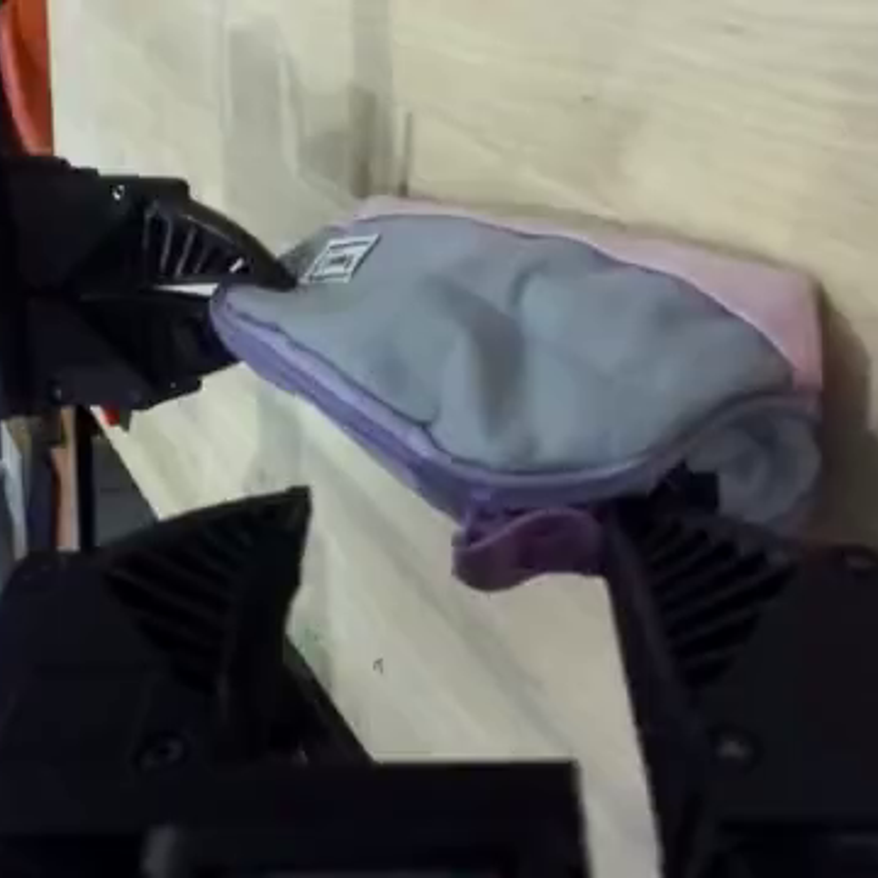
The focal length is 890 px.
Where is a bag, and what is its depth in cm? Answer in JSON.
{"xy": [547, 364], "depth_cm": 21.8}
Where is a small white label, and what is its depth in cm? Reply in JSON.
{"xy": [342, 254], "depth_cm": 31.8}
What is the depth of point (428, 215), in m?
0.306
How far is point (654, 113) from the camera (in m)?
0.261
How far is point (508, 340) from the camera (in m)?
0.228
